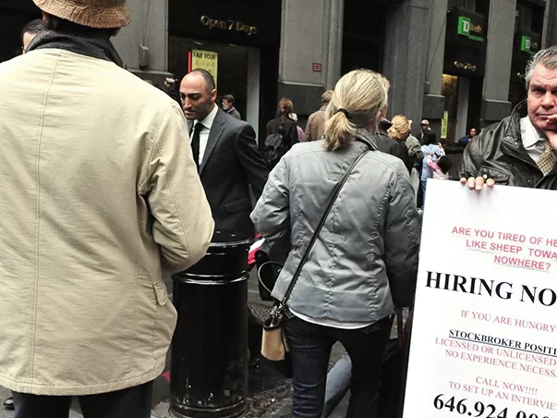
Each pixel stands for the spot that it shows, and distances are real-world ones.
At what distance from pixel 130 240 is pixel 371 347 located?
1.31 metres

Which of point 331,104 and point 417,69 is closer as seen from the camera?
point 331,104

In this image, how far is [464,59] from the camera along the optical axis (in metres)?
20.5

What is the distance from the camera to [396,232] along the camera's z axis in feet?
9.38

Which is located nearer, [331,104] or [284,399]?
[331,104]

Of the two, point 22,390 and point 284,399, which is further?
point 284,399

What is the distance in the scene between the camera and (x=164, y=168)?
2060mm

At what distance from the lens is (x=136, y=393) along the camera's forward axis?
2.24 m

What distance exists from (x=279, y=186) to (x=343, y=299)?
584 millimetres

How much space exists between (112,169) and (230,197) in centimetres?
190

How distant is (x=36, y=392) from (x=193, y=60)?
11.0 meters

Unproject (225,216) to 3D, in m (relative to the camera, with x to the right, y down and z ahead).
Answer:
(-0.30, 0.05, 3.89)

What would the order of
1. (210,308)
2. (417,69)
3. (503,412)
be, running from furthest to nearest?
(417,69) > (210,308) > (503,412)

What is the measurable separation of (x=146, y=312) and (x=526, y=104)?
175cm

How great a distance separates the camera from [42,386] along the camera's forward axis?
6.92 feet

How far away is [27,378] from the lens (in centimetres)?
212

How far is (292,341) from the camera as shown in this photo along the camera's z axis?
9.93 feet

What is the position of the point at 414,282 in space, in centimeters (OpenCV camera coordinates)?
(61, 33, 293)

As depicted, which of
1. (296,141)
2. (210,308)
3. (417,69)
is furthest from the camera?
(417,69)

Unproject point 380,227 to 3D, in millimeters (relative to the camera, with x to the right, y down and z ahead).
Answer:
(439, 82, 2850)

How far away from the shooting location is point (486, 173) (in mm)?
2737

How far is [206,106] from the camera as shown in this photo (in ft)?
12.7

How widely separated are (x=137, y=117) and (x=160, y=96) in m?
0.12
